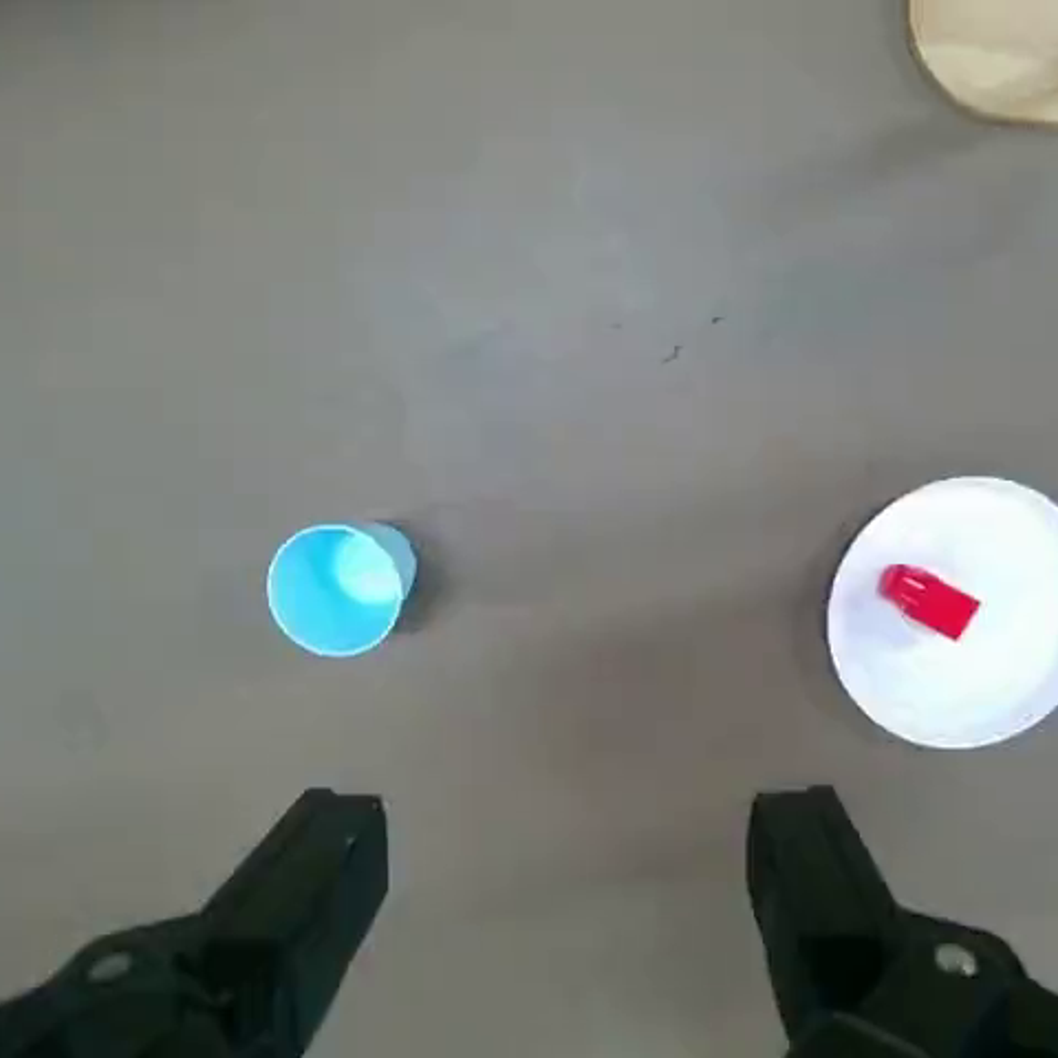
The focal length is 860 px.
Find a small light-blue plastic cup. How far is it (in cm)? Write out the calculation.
Position in the image: (340, 583)
Opposite edges: (341, 525), (341, 655)
Apparent span = 655 - 525 = 130 px
True span ≈ 8.5 cm
Depth = focal length × true span / apparent span = 860 × 8.5 / 130 = 56.2 cm
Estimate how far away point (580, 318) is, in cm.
54.2
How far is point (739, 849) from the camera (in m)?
0.603
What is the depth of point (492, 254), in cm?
53.4
